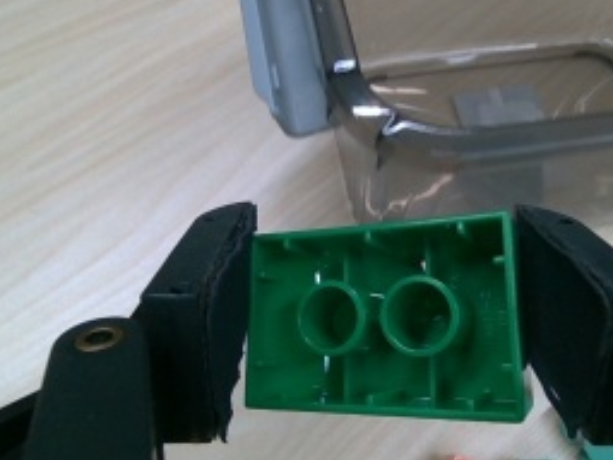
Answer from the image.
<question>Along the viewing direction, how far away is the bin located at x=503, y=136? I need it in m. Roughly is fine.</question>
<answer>0.14</answer>
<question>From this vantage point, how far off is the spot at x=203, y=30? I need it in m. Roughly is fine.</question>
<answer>0.33</answer>
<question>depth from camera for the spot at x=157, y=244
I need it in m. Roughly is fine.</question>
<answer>0.27</answer>
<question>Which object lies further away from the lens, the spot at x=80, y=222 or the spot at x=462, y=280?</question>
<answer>spot at x=80, y=222</answer>
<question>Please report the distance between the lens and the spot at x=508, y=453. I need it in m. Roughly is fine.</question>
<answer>0.23</answer>
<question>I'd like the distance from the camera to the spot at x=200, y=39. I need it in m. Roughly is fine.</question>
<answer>0.33</answer>
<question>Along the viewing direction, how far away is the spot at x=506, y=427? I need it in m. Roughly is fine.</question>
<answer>0.23</answer>
